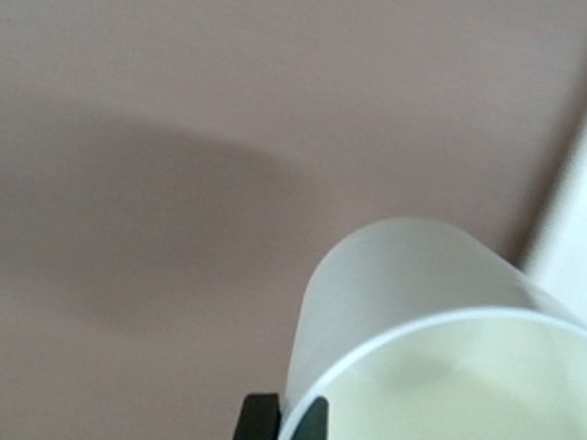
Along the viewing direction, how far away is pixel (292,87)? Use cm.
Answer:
approximately 28.4 centimeters
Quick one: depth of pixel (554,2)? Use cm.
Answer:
approximately 28.3 centimeters
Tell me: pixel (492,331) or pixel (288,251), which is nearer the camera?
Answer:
pixel (492,331)
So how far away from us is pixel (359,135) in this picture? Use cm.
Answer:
approximately 29.0 centimeters
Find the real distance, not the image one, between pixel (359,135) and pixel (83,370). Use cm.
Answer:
approximately 14.2 centimeters
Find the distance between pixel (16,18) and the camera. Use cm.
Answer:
approximately 27.2 centimeters
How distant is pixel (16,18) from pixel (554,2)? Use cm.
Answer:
approximately 20.0 centimeters
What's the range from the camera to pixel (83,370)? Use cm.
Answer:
approximately 30.5 centimeters
